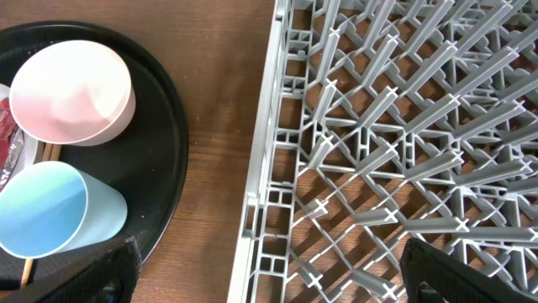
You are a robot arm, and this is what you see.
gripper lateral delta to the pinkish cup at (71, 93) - 24.0 centimetres left.
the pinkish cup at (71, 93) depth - 33.1 centimetres.
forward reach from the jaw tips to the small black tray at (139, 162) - 20.9 centimetres.
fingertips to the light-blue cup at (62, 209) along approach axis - 14.8 centimetres.
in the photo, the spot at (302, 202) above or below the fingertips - Above.
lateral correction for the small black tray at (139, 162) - Left.
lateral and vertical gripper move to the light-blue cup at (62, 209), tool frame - 20.5 centimetres left, 9.5 centimetres down.
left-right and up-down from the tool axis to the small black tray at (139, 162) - 15.0 centimetres left, 7.3 centimetres down.
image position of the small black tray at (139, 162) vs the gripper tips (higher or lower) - Higher.
